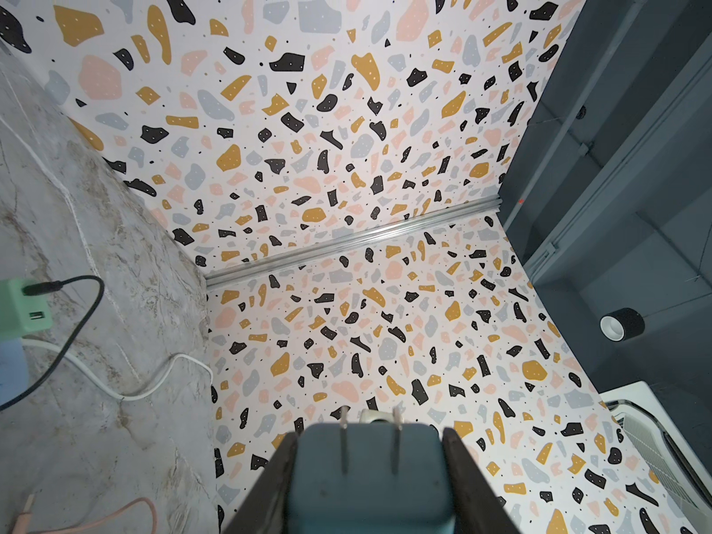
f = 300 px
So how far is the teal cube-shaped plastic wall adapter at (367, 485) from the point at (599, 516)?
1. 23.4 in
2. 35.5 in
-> 2
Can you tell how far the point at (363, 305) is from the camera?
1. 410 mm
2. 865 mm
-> 2
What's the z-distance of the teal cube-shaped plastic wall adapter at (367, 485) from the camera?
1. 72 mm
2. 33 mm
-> 1
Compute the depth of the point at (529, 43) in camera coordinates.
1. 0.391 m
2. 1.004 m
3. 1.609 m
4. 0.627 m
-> 4
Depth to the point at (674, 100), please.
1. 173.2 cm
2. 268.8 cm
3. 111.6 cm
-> 1
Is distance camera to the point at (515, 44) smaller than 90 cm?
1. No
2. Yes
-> 2
